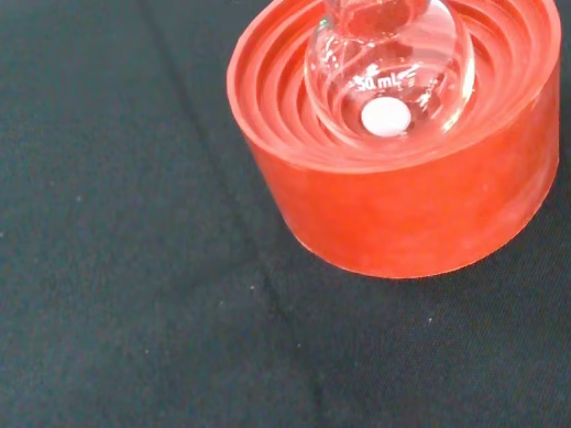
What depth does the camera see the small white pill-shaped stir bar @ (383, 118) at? roughly 17.9 centimeters
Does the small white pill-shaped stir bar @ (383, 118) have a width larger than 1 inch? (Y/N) N
